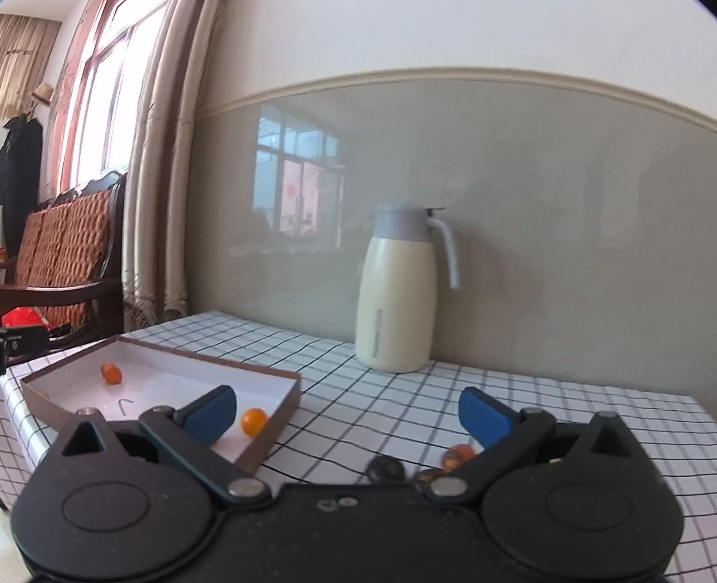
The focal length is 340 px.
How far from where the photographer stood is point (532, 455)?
2.72 inches

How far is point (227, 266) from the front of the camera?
2.677 feet

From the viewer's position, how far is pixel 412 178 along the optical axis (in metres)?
0.614

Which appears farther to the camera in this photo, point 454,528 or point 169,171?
point 169,171

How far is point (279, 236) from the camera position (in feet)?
2.446

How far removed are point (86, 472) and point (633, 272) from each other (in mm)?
694

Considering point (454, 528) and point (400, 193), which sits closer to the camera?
point (454, 528)

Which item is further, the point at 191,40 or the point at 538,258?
the point at 191,40

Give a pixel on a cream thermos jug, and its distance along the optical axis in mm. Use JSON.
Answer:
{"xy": [398, 289], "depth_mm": 532}

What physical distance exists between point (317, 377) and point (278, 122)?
1.889 feet

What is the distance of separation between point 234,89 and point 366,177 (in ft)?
1.586

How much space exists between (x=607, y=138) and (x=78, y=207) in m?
1.599

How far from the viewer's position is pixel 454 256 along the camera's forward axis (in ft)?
1.693

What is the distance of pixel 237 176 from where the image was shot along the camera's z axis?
77.8 centimetres

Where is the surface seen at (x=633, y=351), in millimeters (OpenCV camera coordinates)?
(508, 103, 478)

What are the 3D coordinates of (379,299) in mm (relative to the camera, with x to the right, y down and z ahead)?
(33, 13, 541)

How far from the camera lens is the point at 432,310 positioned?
1.838 ft

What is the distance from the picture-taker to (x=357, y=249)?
2.216 ft
